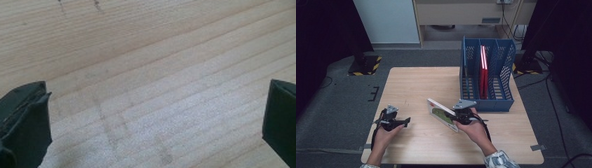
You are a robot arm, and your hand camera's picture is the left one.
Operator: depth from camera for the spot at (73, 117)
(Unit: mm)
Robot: 127 mm
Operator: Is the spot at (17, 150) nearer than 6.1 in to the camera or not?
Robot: yes
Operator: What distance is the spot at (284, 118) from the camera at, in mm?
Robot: 81 mm
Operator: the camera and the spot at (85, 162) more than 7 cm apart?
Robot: yes
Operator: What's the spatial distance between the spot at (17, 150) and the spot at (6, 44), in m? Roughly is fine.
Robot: 0.09 m
